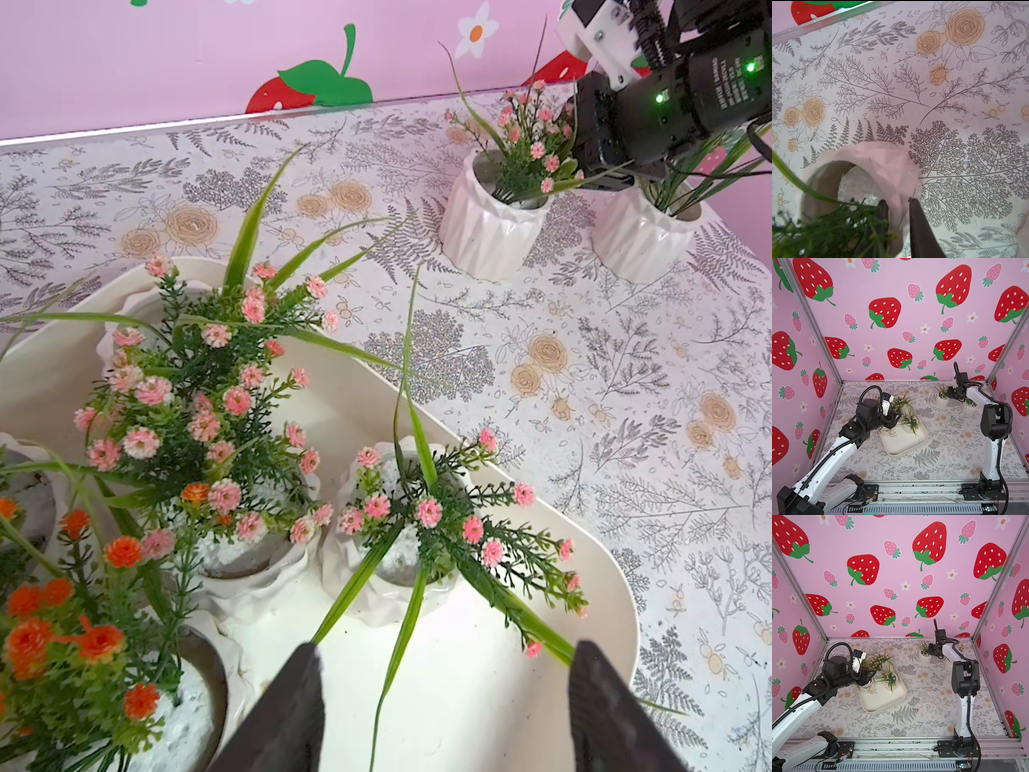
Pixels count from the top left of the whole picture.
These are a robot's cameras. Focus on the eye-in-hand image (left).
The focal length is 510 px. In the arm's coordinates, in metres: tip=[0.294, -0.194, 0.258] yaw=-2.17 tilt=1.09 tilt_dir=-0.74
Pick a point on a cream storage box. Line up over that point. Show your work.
Cream storage box: at (615, 608)
Going straight down, the gripper lands at: (342, 717)
Gap right in the picture ≈ 0.146 m
Gap up in the picture ≈ 0.047 m
Picture right, in the arm's axes = (cos(yaw), sin(yaw)) = (cos(-2.17), sin(-2.17)) = (-0.564, -0.826)
Picture up, in the arm's axes = (-sin(yaw), cos(yaw)) = (0.826, -0.564)
Move = gap right × picture right + gap up × picture up = 0.146 × (-0.564, -0.826) + 0.047 × (0.826, -0.564) = (-0.044, -0.147) m
New position = tip + move = (0.294, -0.194) + (-0.044, -0.147) = (0.250, -0.341) m
Distance to move = √((-0.044)² + (-0.147)²) = 0.153 m
Lined up to begin with (within 0.02 m)? 0.153 ≥ 0.02, so no
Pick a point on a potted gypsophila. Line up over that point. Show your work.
Potted gypsophila: at (487, 231)
Going straight down, the gripper lands at: (342, 717)
Gap right in the picture ≈ 0.081 m
Gap up in the picture ≈ 0.333 m
Picture right, in the arm's axes = (cos(yaw), sin(yaw)) = (cos(-2.17), sin(-2.17)) = (-0.564, -0.826)
Picture up, in the arm's axes = (-sin(yaw), cos(yaw)) = (0.826, -0.564)
Move = gap right × picture right + gap up × picture up = 0.081 × (-0.564, -0.826) + 0.333 × (0.826, -0.564) = (0.229, -0.255) m
New position = tip + move = (0.294, -0.194) + (0.229, -0.255) = (0.523, -0.449) m
Distance to move = √(0.229² + (-0.255)²) = 0.343 m
Lined up to begin with (within 0.02 m)? 0.343 ≥ 0.02, so no
